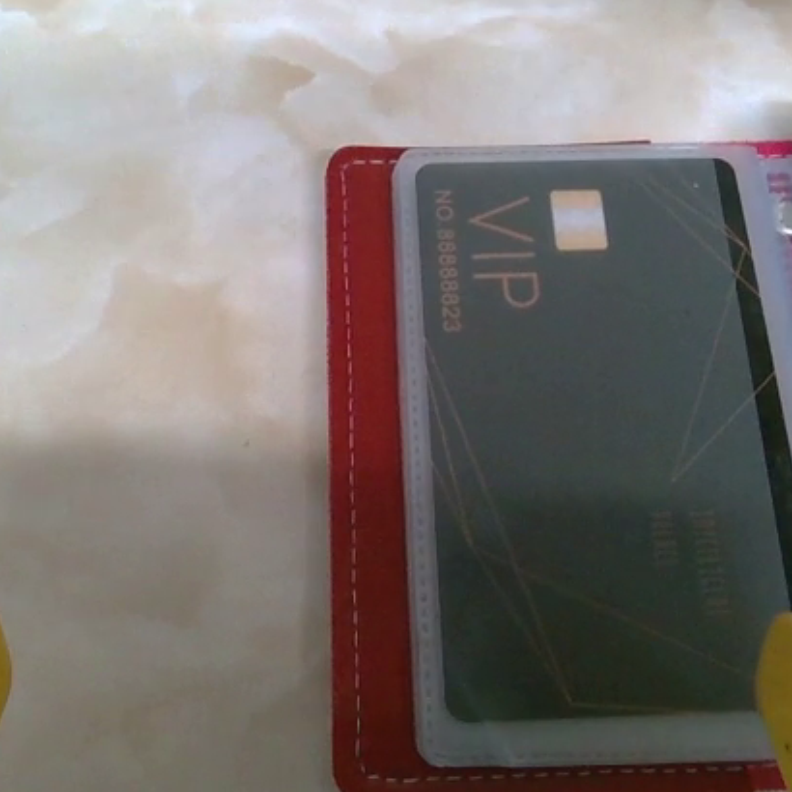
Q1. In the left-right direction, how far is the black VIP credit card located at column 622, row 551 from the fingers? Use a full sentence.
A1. The left/right displacement of the black VIP credit card relative to the tool tip is 3.4 cm right.

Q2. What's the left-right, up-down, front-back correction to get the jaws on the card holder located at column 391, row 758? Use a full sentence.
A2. For the tool tip to get to the card holder located at column 391, row 758, move it 0.1 cm right, 2.2 cm down and 0.1 cm forward.

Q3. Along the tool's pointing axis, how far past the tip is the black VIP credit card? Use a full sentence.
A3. Depth-wise, along the approach, the black VIP credit card lies in front of the fingers by 1.7 cm.

